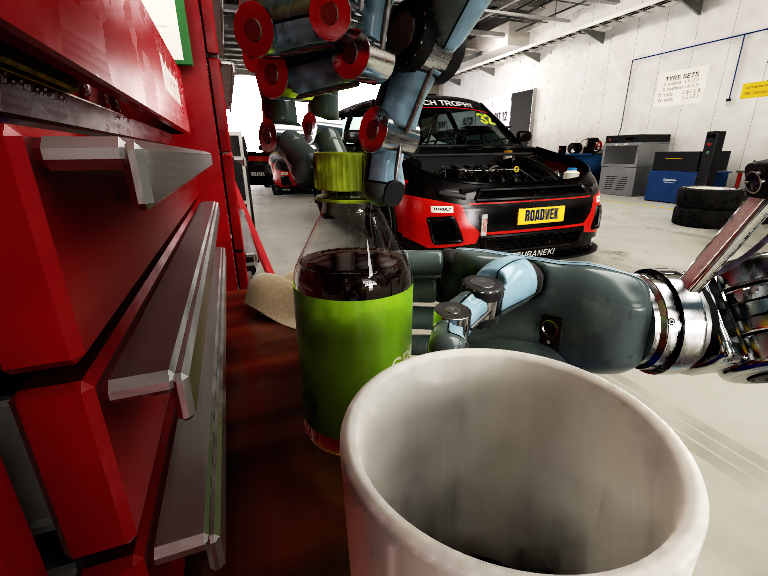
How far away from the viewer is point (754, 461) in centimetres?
117.1

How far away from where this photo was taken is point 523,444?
5.35 inches

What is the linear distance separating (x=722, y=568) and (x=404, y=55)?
1.26 m

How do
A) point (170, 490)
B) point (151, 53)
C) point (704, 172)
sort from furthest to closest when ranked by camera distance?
point (704, 172), point (151, 53), point (170, 490)

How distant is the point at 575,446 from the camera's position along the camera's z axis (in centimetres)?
12.3

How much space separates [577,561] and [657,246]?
14.641 ft

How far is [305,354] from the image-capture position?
194 mm

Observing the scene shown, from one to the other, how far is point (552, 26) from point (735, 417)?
11472mm

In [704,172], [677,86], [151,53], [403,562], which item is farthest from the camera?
[677,86]

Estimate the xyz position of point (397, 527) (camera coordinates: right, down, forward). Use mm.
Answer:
(2, 42, 70)

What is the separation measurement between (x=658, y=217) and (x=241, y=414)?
644.6 cm

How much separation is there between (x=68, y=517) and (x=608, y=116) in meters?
10.80

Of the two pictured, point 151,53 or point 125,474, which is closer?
point 125,474

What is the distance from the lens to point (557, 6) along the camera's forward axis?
31.891 ft

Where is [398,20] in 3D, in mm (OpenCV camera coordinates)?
(5, -95, 141)

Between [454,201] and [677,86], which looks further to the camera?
[677,86]

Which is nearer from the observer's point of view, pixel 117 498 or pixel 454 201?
pixel 117 498

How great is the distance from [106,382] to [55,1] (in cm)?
9.0

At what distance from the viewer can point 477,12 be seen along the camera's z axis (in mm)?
137

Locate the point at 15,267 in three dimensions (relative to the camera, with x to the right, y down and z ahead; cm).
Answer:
(-6.8, -0.4, 7.3)

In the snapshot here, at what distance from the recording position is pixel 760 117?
6.33 meters

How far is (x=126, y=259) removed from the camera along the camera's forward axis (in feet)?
0.40

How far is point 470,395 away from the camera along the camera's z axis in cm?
13.6
